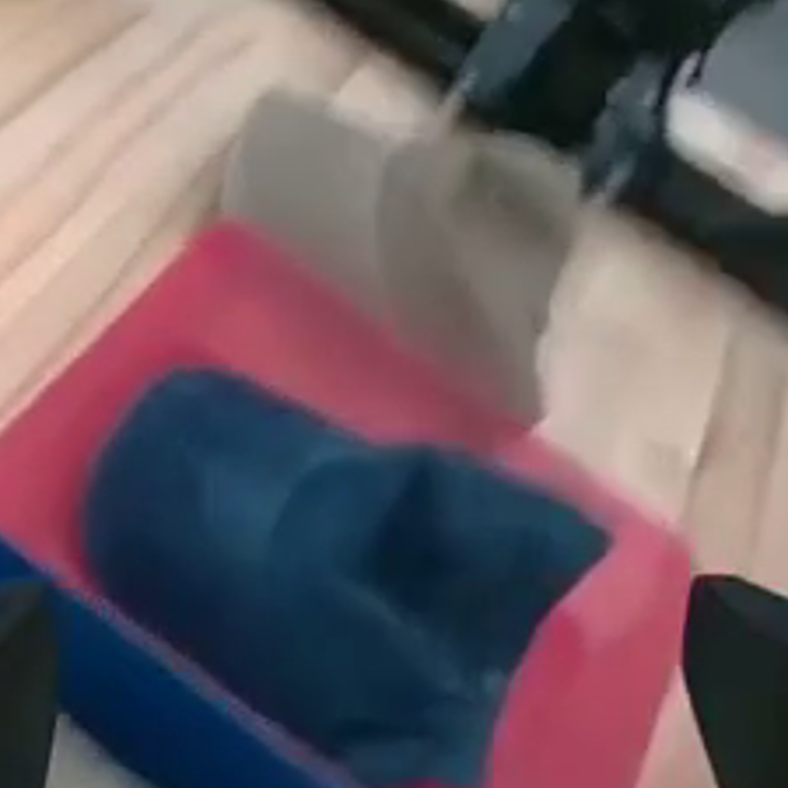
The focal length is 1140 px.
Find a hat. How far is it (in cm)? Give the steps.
Position in the image: (429, 218)
Endpoints: (235, 219), (554, 284)
Size in the image = sqrt((554 - 235)^2 + (284 - 219)^2) = 326 px
Real size: about 16.9 cm
Distance = focal length * real size / size in the image = 1140 * 16.9 / 326 = 59.1 cm
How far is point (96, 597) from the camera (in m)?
0.435
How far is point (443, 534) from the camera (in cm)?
44.6
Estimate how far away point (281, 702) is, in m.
0.404
